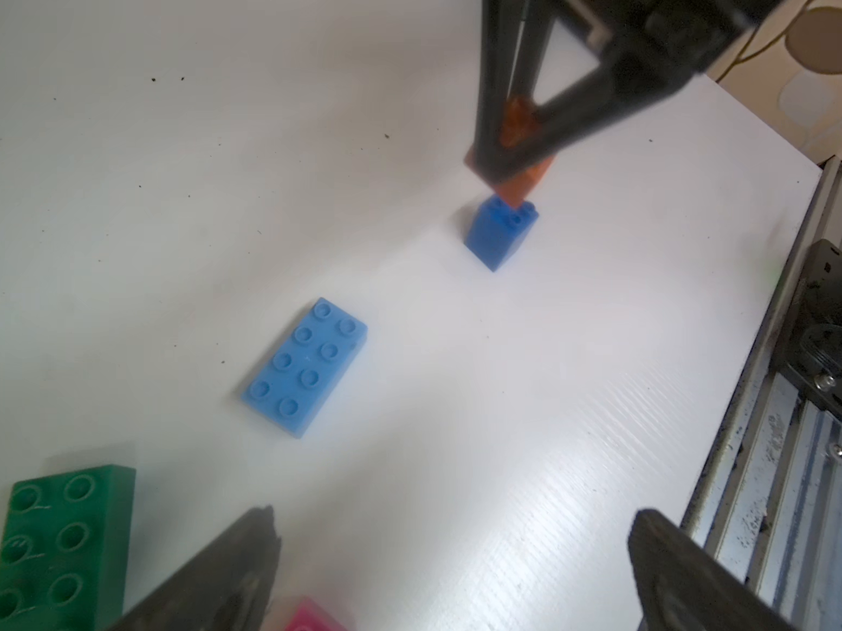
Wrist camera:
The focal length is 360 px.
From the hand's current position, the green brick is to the left.
